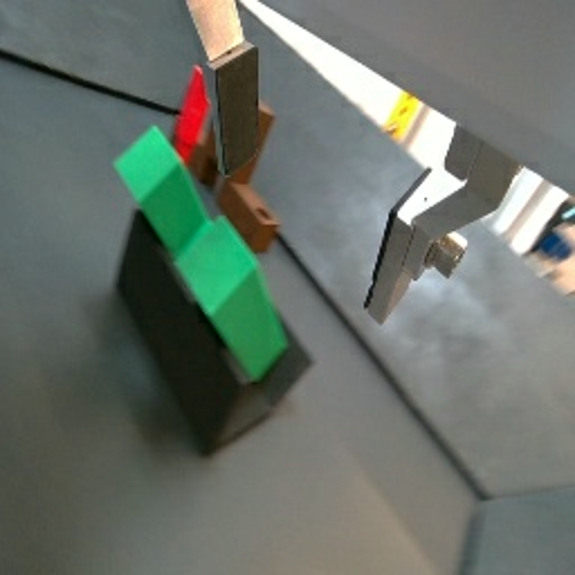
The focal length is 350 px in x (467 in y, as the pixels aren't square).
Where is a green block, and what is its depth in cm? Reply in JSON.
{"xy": [151, 169], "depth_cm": 19.8}
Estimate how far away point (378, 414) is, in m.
0.328
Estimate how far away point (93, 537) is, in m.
0.150
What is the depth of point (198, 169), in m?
0.434
